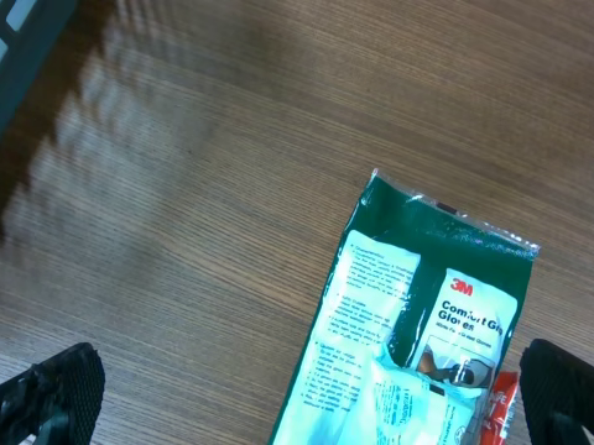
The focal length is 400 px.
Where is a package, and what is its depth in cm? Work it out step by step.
Pixel: (426, 288)
Edge pixels: (319, 305), (499, 367)
Apparent size = sqrt((499 - 319)**2 + (367 - 305)**2) = 190 px
Actual size ~ 12.8 cm
Depth = focal length * actual size / apparent size = 400 * 12.8 / 190 = 26.9 cm
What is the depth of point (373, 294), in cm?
26.5
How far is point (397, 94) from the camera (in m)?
0.31
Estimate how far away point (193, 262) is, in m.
0.27
